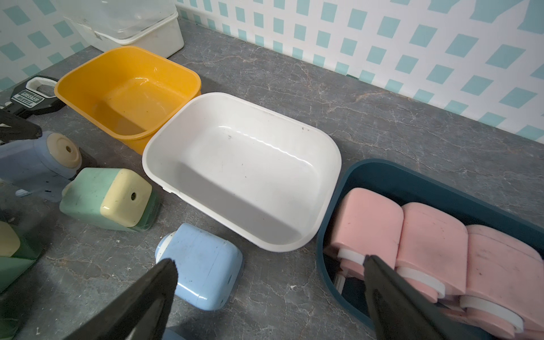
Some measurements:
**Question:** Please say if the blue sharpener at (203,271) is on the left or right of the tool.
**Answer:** Left.

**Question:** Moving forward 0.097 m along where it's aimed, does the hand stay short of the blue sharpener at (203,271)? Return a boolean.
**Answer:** False

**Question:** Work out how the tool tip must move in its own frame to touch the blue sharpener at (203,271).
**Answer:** 0.058 m left, 0.065 m down, 0.048 m forward.

